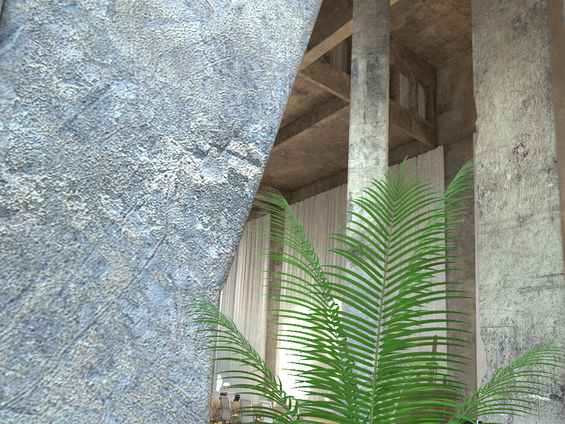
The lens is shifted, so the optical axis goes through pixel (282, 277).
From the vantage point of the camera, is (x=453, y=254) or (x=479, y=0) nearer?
(x=479, y=0)

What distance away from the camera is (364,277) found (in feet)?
12.6

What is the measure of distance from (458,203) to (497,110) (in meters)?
10.7

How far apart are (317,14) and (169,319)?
1.26 m

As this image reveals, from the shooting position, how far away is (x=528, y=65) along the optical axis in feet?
12.3

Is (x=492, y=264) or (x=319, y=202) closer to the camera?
(x=492, y=264)

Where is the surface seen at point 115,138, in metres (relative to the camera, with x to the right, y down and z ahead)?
(-0.42, -0.35, 1.23)

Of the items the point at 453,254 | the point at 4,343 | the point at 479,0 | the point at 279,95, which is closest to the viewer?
the point at 4,343

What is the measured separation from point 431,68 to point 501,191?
1338 centimetres

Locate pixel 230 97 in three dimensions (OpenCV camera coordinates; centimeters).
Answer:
(-16, -55, 147)

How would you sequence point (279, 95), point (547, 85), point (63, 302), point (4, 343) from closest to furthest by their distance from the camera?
point (4, 343) → point (63, 302) → point (279, 95) → point (547, 85)

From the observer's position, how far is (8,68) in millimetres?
1099

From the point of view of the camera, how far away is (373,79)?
13.8ft

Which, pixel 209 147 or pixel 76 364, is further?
pixel 209 147

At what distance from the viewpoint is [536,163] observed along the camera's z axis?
11.7ft

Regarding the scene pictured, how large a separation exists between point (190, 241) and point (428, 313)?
0.82 meters

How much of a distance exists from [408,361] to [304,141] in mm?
16285

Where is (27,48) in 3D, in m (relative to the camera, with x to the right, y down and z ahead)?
(-0.59, -0.53, 1.13)

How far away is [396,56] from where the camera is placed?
1427cm

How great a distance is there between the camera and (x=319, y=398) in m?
17.0

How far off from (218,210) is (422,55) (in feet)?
51.9

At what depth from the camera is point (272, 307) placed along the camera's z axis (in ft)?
67.0

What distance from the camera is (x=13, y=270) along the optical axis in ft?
3.45
